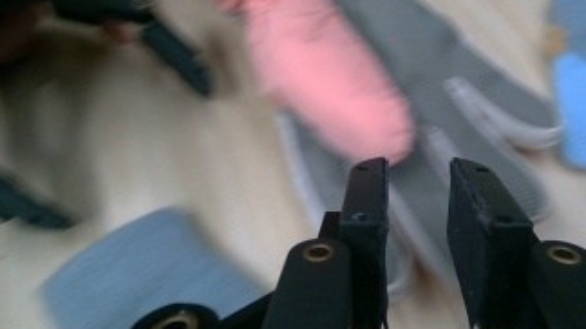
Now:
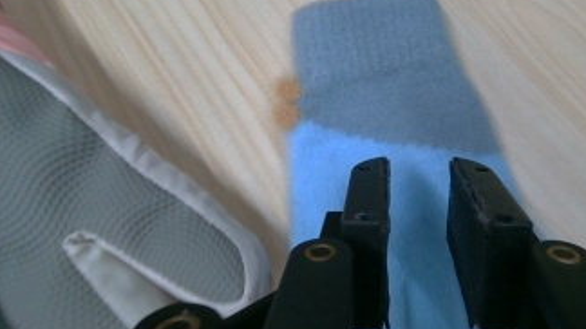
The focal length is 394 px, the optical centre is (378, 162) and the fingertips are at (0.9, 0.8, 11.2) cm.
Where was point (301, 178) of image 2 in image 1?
[564, 86]
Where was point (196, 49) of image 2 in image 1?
[482, 12]
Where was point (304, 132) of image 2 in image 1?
[567, 59]
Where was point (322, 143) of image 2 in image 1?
[579, 67]
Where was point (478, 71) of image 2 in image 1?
out of view
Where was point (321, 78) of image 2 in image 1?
[576, 30]
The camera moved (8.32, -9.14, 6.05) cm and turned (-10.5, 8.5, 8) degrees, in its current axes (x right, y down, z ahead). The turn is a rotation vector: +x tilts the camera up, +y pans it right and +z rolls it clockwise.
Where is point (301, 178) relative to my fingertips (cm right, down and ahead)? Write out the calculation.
Match in image 1: (564, 86)
Lens distortion: small
With the camera's turn undone = (564, 86) rotated by (10.5, -8.5, -8) degrees = (488, -8)
Disparity in x = 488 − 301 = 187 px
Pixels from centre = 488 − 378 = 110 px
Depth = (focal length × move right − pixels from centre × move ahead) ÷ disparity = (394 × 8.32 − 110 × 6.05) ÷ 187 = (3278.08 − 665.5) ÷ 187 = 2612.58 ÷ 187 = 14.0 cm
Right of the camera = (x − centre x) × depth ÷ focal length = (301 − 378) × 14.0 ÷ 394 = -2.7 cm
Down from the camera = (y − centre y) × depth ÷ focal length = (178 − 162) × 14.0 ÷ 394 = 0.6 cm
From the fingertips = (right, down, depth) − fingertips = (-2.7, 0.6, 14.0) − (0.9, 0.8, 11.2) = (-3.6, -0.2, 2.8) cm
Between the fingers? no
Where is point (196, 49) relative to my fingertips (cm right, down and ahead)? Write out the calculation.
Match in image 1: (482, 12)
Lens distortion: small
With the camera's turn undone = (482, 12) rotated by (10.5, -8.5, -8) degrees = (400, -83)
Disparity in x = 400 − 196 = 204 px
Pixels from centre = 400 − 378 = 22 px
Depth = (focal length × move right − pixels from centre × move ahead) ÷ disparity = (394 × 8.32 − 22 × 6.05) ÷ 204 = (3278.08 − 133.1) ÷ 204 = 3144.98 ÷ 204 = 15.4 cm
Right of the camera = (x − centre x) × depth ÷ focal length = (196 − 378) × 15.4 ÷ 394 = -7.1 cm
Down from the camera = (y − centre y) × depth ÷ focal length = (49 − 162) × 15.4 ÷ 394 = -4.4 cm
From the fingertips = (right, down, depth) − fingertips = (-7.1, -4.4, 15.4) − (0.9, 0.8, 11.2) = (-8.0, -5.2, 4.2) cm
Between the fingers? no
